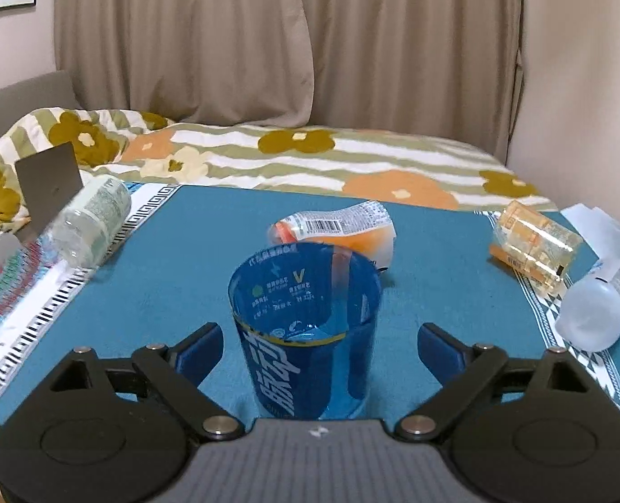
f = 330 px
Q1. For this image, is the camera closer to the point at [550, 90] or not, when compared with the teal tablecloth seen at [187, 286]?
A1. No.

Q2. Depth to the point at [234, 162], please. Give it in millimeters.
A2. 981mm or so.

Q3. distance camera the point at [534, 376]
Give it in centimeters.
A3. 6.7cm or so.

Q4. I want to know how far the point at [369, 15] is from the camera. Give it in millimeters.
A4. I'd say 1103mm.

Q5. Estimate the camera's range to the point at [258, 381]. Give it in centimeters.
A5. Looks like 14.2cm.

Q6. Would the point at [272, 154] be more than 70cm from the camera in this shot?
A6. Yes.

